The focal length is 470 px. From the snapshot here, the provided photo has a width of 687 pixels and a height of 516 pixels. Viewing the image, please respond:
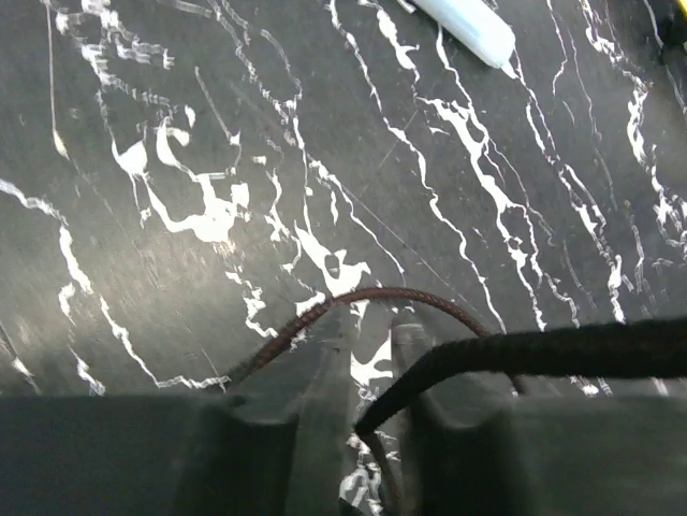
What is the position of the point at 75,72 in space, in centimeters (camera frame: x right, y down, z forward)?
(-8.1, -5.6, 14.6)

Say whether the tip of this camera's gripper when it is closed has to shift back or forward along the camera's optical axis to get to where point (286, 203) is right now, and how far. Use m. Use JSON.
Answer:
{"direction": "forward", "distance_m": 0.022}

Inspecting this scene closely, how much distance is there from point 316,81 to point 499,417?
176mm

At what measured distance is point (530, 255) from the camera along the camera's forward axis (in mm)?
227

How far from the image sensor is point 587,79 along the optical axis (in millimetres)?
283

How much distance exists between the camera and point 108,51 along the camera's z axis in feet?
0.499

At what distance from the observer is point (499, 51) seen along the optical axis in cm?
23.0

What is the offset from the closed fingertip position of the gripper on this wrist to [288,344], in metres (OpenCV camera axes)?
(-0.027, 0.011, 0.012)

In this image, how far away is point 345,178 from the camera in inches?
7.27

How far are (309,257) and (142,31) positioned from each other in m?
0.093

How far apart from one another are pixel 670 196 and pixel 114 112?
33.9 cm

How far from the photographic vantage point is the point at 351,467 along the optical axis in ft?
0.534

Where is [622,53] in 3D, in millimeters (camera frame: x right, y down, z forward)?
(195, -143, 310)

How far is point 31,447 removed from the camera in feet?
0.109

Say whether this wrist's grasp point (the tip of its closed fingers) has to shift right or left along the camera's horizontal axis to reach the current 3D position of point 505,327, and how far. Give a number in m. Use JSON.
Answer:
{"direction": "right", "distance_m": 0.067}

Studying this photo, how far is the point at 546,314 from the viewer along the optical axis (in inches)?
8.87

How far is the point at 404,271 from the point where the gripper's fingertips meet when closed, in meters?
0.046

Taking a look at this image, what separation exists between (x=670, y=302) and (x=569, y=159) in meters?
0.120

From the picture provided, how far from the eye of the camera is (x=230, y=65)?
17.0 cm

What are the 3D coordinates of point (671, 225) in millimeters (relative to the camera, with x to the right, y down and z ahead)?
(225, -23, 301)

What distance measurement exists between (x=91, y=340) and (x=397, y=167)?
0.129m

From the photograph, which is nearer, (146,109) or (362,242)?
(146,109)

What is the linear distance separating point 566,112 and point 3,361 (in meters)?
0.283

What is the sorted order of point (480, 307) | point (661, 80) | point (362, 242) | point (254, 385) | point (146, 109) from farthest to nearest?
point (661, 80), point (480, 307), point (362, 242), point (146, 109), point (254, 385)

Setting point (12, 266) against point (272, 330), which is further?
point (272, 330)

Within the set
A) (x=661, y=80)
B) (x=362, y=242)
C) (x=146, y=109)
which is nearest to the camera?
(x=146, y=109)

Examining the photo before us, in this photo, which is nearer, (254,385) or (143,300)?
(254,385)
